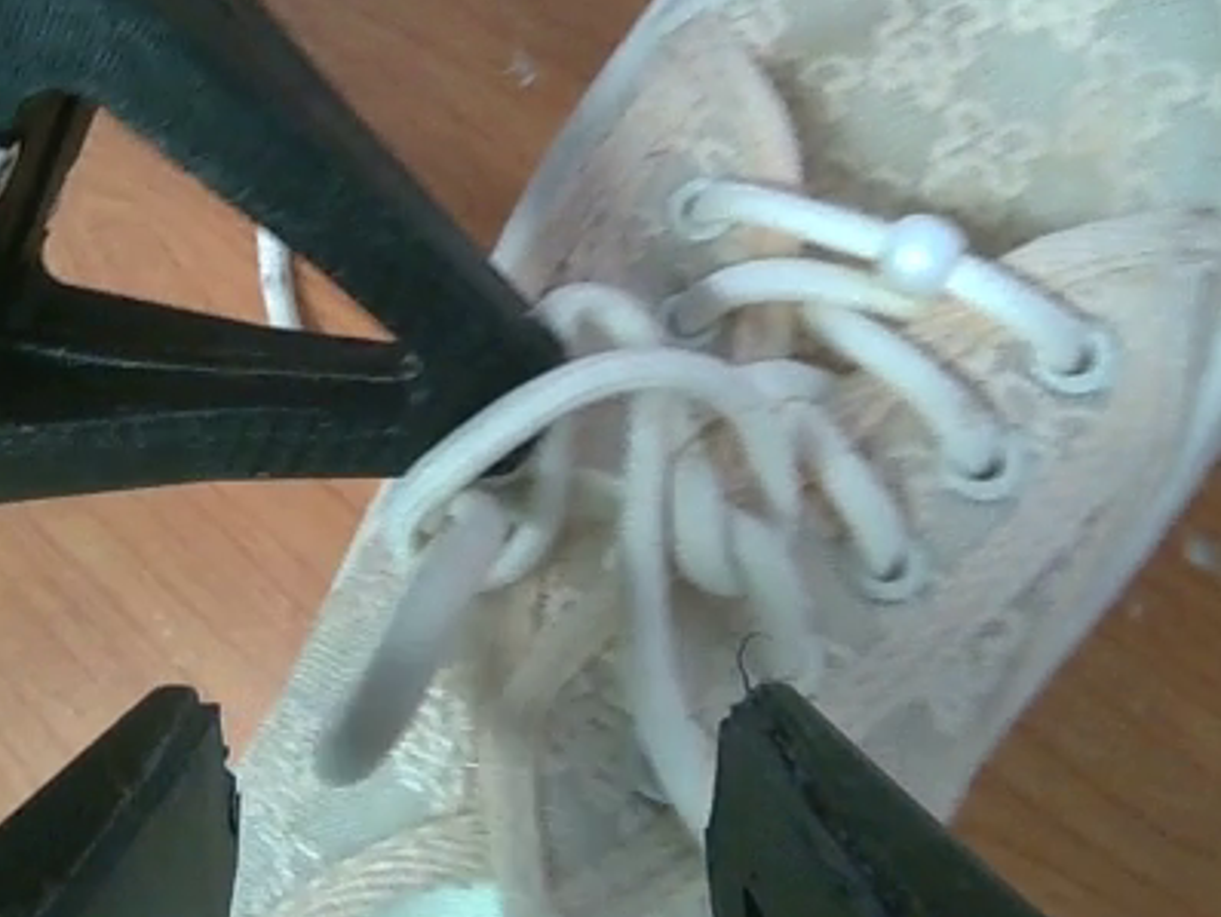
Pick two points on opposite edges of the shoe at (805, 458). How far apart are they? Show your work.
Real size: about 8.3 cm
Endpoints: (499, 254), (1078, 640)
Apparent size = sqrt((1078 - 499)^2 + (640 - 254)^2) = 696 px
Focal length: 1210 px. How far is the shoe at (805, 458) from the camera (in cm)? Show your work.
Distance = focal length * real size / apparent size = 1210 * 8.3 / 696 = 14.4 cm
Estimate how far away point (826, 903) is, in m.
0.065
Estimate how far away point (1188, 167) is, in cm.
13.6
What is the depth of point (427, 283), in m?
0.120
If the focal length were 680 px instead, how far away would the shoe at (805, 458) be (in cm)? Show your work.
Distance = focal length * real size / apparent size = 680 * 8.3 / 696 = 8.1 cm
